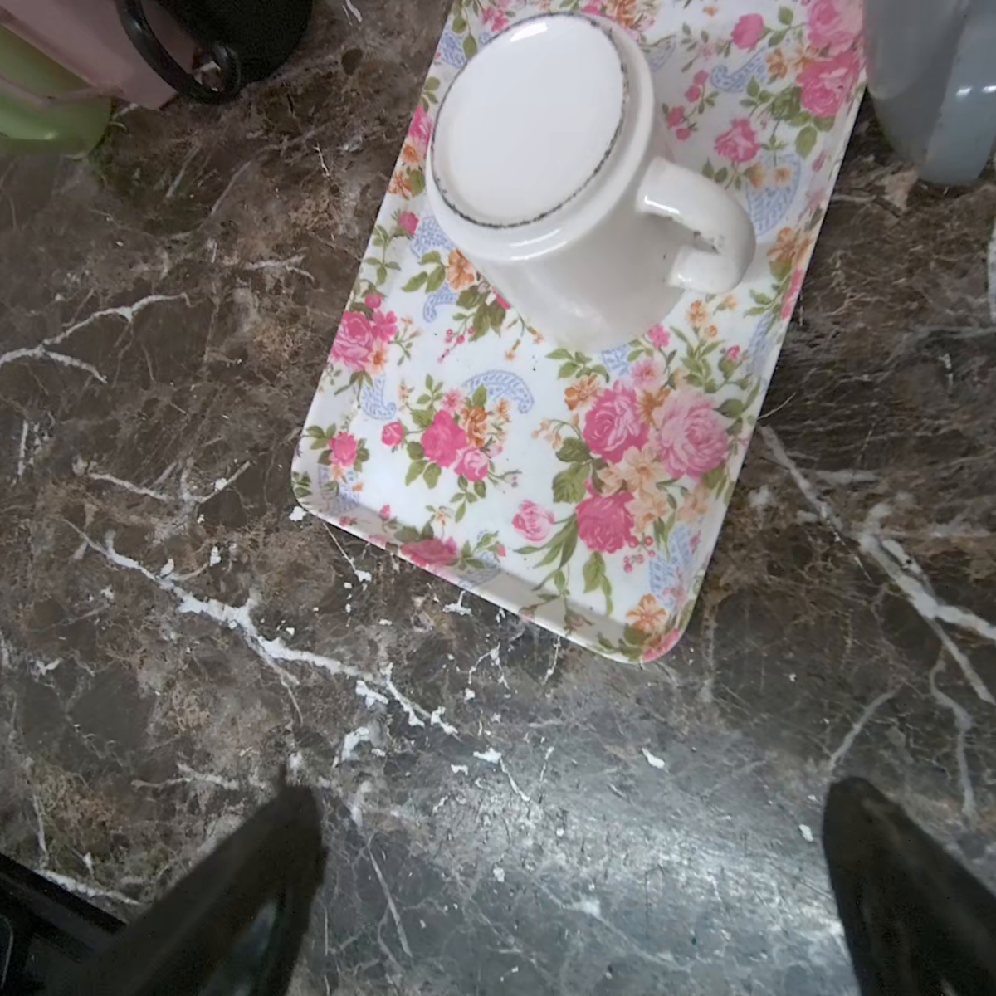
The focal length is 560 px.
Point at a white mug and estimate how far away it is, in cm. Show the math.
Location: (590, 226)
Opposite edges: (467, 257), (664, 129)
Apparent span = sqrt((664 - 467)^2 + (257 - 129)^2) = 235 px
Actual span ≈ 7.2 cm
Distance = focal length * actual span / apparent span = 560 * 7.2 / 235 = 17.2 cm
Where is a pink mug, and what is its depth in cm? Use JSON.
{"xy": [75, 43], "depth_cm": 34.1}
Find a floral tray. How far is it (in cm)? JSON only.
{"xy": [540, 468], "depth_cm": 25.0}
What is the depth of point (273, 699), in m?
0.29
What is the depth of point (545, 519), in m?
0.24
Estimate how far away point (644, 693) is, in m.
0.22
